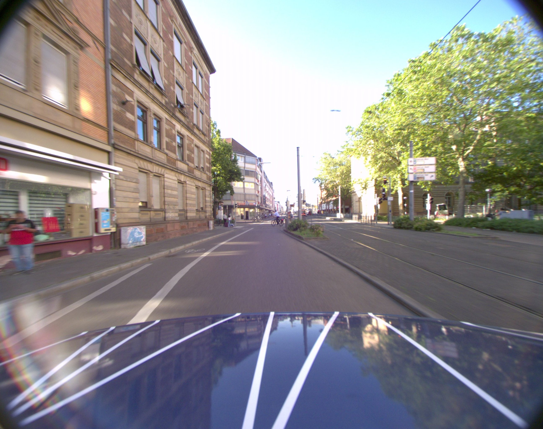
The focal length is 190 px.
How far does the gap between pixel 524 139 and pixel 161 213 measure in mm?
27257

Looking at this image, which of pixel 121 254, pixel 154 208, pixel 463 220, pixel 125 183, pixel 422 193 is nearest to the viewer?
pixel 121 254

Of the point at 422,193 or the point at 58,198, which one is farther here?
the point at 422,193

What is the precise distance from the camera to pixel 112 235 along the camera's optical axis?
8.47 m

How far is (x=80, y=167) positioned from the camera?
6524mm

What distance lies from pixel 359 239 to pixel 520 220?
13.1m

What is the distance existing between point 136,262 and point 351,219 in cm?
2541

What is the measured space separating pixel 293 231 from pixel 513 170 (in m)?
28.0

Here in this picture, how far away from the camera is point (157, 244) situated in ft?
35.5

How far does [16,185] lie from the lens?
5.48 metres

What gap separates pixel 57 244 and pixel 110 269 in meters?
2.31

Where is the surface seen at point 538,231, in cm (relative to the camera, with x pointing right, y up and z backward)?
(1631, -89, -1171)

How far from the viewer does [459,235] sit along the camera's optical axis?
32.3 feet

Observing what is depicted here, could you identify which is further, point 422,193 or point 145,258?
point 422,193

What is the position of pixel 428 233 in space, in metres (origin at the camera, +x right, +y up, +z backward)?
(9.32, -1.00, -11.42)

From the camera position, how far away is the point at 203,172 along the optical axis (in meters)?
18.5

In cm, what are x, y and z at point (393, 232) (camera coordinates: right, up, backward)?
(764, -102, -1206)

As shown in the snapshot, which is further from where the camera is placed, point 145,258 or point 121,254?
point 121,254

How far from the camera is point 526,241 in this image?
30.4 feet

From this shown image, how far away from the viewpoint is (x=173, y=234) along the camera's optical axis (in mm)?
12847

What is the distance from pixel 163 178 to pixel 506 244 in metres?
17.4

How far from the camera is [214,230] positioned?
62.2 feet

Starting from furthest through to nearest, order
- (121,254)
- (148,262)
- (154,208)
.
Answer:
(154,208) → (121,254) → (148,262)
